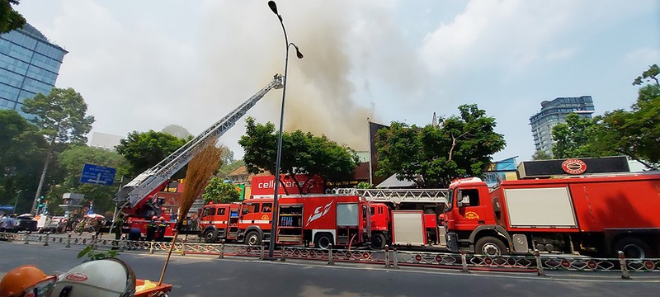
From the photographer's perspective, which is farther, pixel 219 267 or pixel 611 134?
pixel 611 134

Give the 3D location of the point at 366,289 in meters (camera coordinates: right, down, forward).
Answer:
(0.87, 3.34, 6.40)

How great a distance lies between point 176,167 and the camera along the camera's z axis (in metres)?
19.2

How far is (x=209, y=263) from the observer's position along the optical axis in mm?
9641

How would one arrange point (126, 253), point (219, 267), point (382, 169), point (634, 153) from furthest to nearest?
point (382, 169) > point (634, 153) > point (126, 253) > point (219, 267)

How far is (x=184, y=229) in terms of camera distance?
22.1 m

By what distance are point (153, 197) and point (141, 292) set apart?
17.8 m

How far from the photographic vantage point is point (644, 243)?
27.8 feet

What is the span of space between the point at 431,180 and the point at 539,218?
12.8 m

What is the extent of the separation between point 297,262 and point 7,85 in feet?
372

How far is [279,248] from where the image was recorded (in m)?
14.4

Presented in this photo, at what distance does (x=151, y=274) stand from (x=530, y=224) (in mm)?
12256

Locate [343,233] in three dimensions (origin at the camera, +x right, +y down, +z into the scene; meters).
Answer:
(0.71, 4.42, 13.97)

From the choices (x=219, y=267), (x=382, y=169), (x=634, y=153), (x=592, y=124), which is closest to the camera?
(x=219, y=267)

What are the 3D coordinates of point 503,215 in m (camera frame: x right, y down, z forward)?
(6.34, 2.45, 9.84)

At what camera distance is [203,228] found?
17.6 metres

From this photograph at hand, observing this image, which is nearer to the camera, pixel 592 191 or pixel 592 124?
pixel 592 191

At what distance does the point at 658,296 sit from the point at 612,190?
4.42 m

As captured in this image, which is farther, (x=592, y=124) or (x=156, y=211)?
(x=592, y=124)

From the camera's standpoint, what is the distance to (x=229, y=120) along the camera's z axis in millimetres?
23781

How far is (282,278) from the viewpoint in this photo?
293 inches

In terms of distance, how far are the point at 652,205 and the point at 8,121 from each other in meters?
62.7

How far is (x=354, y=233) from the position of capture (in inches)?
544
